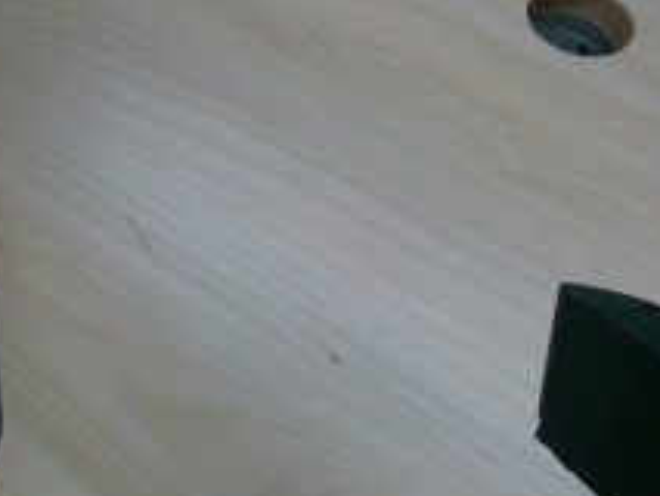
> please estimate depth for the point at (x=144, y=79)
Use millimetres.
302
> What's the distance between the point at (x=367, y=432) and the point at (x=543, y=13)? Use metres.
0.239
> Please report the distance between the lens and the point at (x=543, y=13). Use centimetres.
36.3
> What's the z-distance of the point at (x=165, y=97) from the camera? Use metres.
0.299
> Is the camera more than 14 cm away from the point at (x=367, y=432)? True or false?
true
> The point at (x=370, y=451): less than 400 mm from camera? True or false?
true
